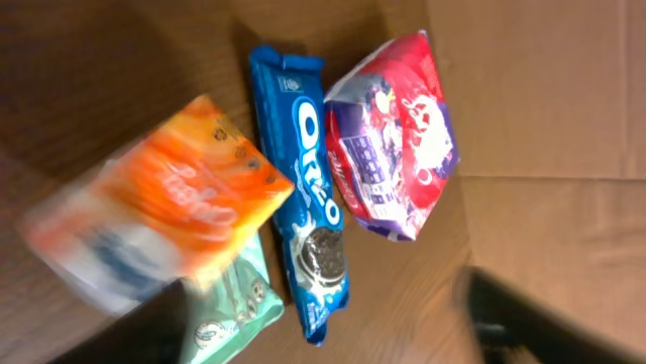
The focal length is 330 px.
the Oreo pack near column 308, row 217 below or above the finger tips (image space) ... above
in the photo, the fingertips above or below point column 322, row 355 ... above
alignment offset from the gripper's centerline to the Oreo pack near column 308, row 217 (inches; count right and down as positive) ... -0.3, 1.3
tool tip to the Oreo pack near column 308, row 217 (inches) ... 4.3
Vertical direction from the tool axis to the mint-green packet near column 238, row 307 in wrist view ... down
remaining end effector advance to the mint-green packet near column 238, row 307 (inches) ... 2.3
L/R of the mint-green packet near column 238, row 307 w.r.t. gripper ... left
